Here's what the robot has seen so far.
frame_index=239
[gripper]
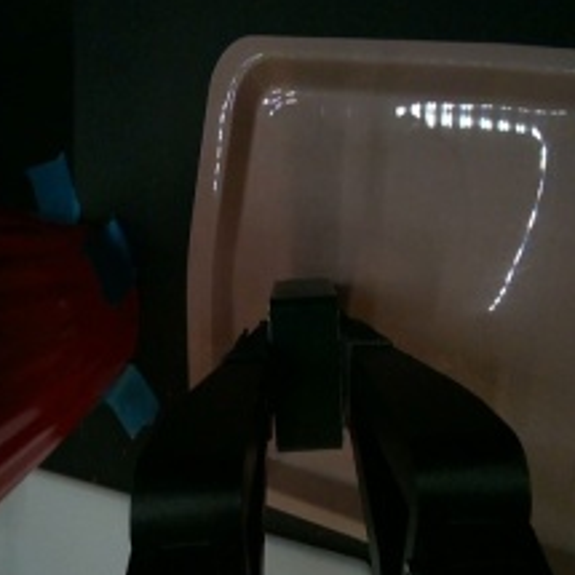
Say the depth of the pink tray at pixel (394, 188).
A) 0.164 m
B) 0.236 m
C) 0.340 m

A

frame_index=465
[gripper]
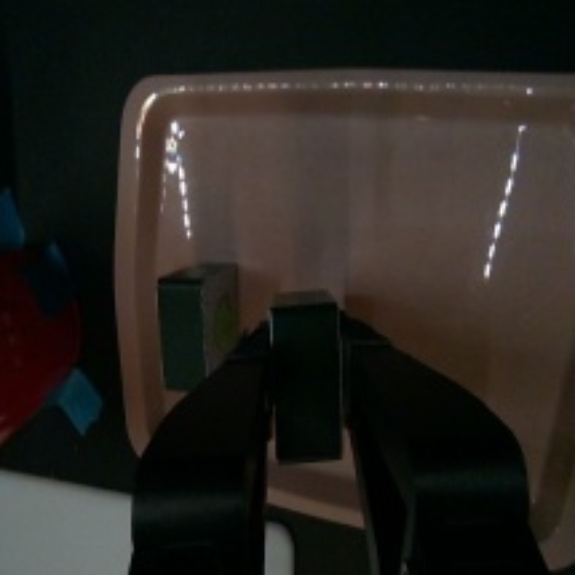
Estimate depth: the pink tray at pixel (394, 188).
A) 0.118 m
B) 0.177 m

B

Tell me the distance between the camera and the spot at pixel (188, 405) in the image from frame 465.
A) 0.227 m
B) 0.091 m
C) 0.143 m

B

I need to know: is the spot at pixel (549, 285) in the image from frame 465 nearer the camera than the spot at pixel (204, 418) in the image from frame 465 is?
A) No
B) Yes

A

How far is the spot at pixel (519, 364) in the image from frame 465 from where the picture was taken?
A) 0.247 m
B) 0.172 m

B

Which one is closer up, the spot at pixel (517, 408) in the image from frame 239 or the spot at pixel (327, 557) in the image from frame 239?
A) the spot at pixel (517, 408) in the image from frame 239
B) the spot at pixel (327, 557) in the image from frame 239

A

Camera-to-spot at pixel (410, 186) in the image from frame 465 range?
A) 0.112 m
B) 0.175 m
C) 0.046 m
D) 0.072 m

B

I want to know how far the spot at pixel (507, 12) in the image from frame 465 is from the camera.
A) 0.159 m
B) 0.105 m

A

